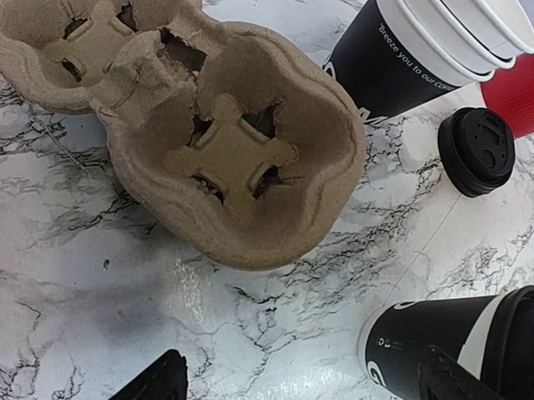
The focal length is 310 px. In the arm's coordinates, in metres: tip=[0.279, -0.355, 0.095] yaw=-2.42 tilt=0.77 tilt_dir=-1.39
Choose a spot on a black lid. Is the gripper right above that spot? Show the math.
Black lid: pixel (475, 138)
Going straight down, the gripper lands at: (236, 327)
Error right in the picture ≈ 0.209 m
Error up in the picture ≈ 0.147 m
Picture right, in the arm's axes = (cos(yaw), sin(yaw)) = (cos(-2.42), sin(-2.42)) = (-0.751, -0.661)
Picture up, in the arm's axes = (-sin(yaw), cos(yaw)) = (0.661, -0.751)
Move = error right × picture right + error up × picture up = 0.209 × (-0.751, -0.661) + 0.147 × (0.661, -0.751) = (-0.060, -0.249) m
Goal = tip + move = (0.279, -0.355) + (-0.060, -0.249) = (0.219, -0.604) m
Length of the move = √((-0.060)² + (-0.249)²) = 0.256 m
Lined up (within 0.02 m)? 0.256 ≥ 0.02, so no
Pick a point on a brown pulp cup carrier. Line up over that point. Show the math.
Brown pulp cup carrier: pixel (237, 141)
Going straight down, the gripper lands at: (236, 327)
Error right in the picture ≈ -0.007 m
Error up in the picture ≈ 0.102 m
Picture right, in the arm's axes = (cos(yaw), sin(yaw)) = (cos(-2.42), sin(-2.42)) = (-0.751, -0.661)
Picture up, in the arm's axes = (-sin(yaw), cos(yaw)) = (0.661, -0.751)
Move = error right × picture right + error up × picture up = -0.007 × (-0.751, -0.661) + 0.102 × (0.661, -0.751) = (0.073, -0.072) m
Goal = tip + move = (0.279, -0.355) + (0.073, -0.072) = (0.352, -0.427) m
Length of the move = √(0.073² + (-0.072)²) = 0.103 m
Lined up before the move (within 0.02 m)? 0.103 ≥ 0.02, so no
